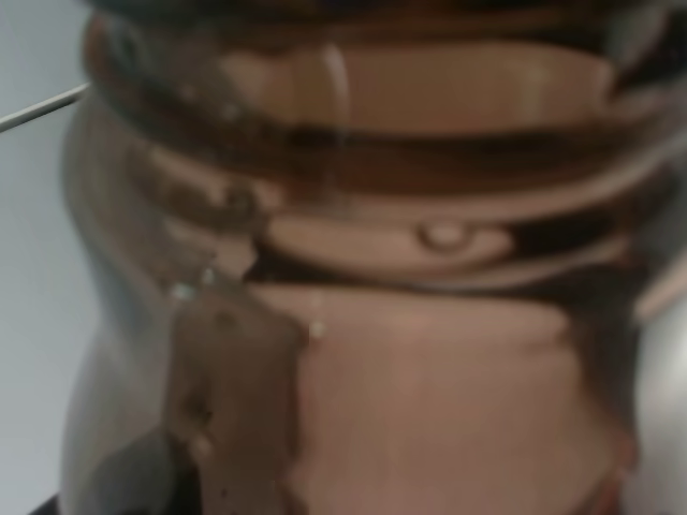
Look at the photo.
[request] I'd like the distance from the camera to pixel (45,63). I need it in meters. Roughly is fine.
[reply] 0.45 meters
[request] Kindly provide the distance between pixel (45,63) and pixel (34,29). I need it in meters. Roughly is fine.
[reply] 0.03 meters
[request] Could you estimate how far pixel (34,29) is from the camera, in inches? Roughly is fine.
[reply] 18 inches
